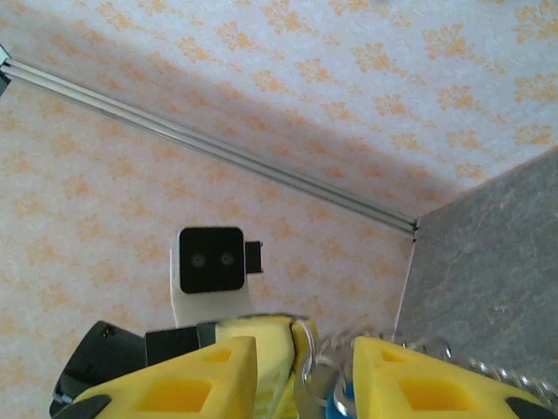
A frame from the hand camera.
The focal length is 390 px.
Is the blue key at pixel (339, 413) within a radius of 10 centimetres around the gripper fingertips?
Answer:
yes
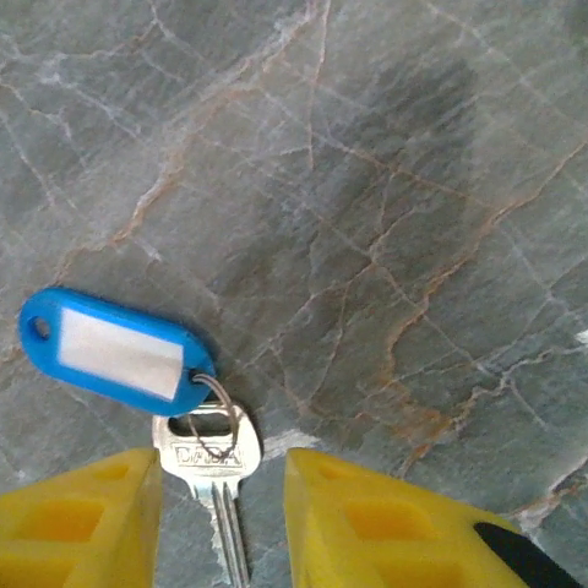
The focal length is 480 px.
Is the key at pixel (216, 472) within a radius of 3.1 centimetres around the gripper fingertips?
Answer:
yes
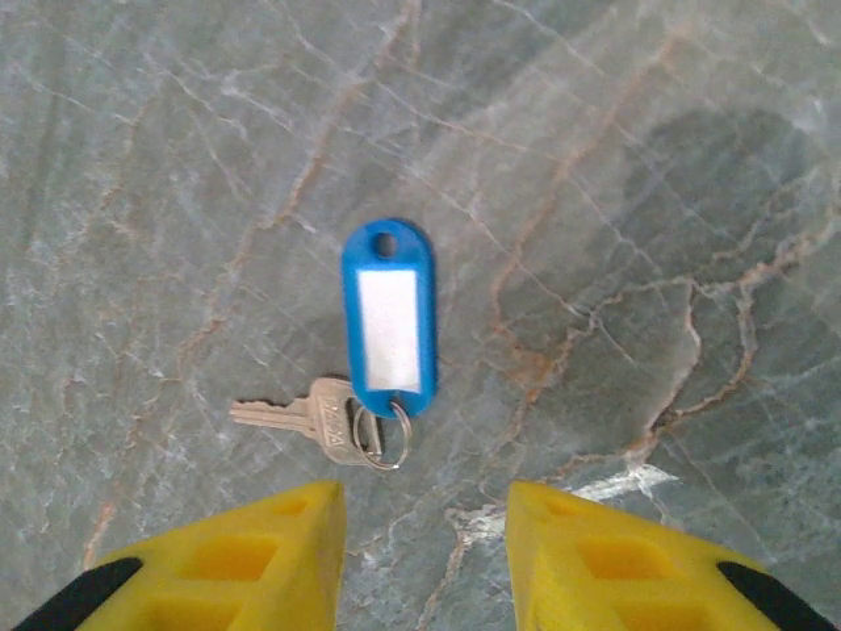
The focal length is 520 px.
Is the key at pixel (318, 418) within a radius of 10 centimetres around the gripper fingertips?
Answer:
yes
